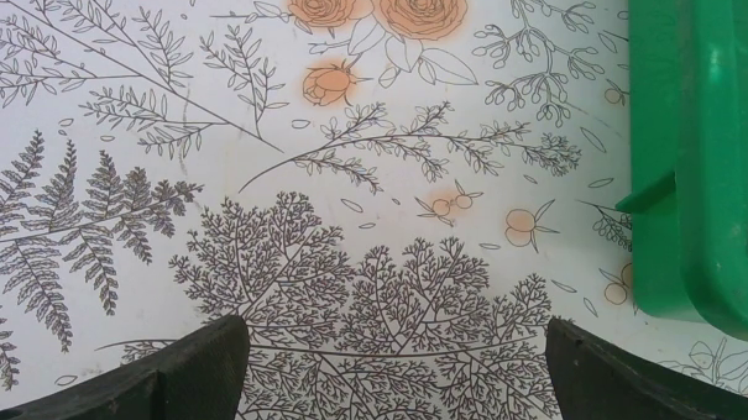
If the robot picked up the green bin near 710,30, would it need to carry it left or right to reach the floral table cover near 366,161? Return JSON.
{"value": "left"}
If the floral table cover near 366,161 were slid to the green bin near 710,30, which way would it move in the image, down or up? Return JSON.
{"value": "up"}
